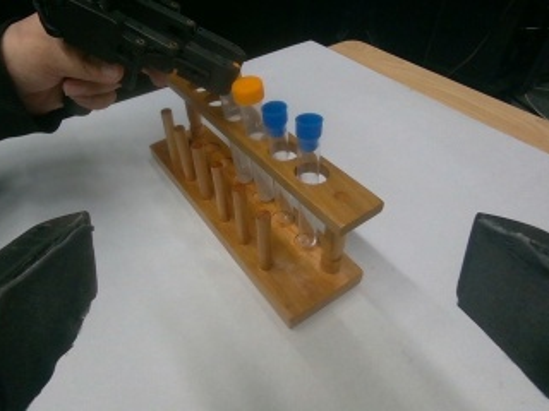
**Question:** The orange cap width? Report lengths in cm.
**Answer:** 2.0

**Question:** What depth does the camera see the wooden rack at? Report lengths in cm.
**Answer:** 27.0

**Question:** Find the distance between the orange cap and the camera. Report lengths in cm.
**Answer:** 24.5

**Question:** What's the 3D distance the wooden rack at (301, 276) to the orange cap at (247, 89)? Report lengths in cm.
**Answer:** 13.6

